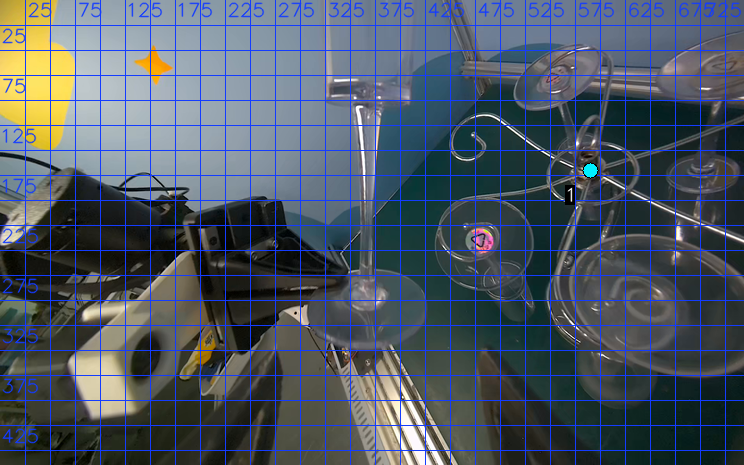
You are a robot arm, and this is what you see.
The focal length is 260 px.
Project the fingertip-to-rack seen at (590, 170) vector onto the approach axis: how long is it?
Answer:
Approximately 13.2 cm.
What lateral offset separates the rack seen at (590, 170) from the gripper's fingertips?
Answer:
Right by 17.1 cm.
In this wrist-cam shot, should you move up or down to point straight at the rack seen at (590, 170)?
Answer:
Up.
